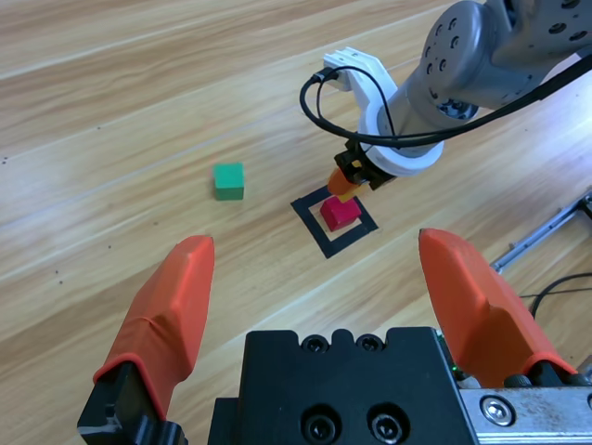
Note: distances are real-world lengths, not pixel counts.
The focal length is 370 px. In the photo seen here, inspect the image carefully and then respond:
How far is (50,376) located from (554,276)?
29.03 inches

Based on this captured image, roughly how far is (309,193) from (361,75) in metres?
0.210

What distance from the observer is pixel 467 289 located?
103 mm

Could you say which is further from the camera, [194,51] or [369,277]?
[194,51]

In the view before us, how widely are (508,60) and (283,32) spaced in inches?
21.22

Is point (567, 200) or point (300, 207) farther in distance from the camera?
point (567, 200)

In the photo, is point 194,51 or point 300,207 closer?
point 300,207

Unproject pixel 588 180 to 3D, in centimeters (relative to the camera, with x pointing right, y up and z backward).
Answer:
(55.5, 7.9, -68.7)

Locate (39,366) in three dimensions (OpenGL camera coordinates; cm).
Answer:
(-30.5, -17.1, -42.8)

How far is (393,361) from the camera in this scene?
75 millimetres

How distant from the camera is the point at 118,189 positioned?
1.736ft

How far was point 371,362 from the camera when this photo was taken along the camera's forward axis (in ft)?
0.247

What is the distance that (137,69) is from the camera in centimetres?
61.7

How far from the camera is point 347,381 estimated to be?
7.2 centimetres

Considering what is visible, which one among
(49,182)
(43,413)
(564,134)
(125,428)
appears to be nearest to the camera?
(125,428)

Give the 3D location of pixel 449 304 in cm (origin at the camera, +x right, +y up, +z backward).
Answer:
(4.8, -2.6, -11.4)

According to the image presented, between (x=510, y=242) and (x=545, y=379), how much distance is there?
0.607 meters

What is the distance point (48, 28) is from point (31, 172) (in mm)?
284

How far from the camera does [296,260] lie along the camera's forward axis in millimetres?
531

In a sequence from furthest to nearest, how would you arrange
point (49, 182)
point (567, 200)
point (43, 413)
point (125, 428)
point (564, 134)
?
1. point (564, 134)
2. point (567, 200)
3. point (49, 182)
4. point (43, 413)
5. point (125, 428)

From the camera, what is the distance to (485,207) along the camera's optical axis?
62.4 centimetres

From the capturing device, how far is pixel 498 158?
672 millimetres

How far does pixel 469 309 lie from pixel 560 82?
237 millimetres
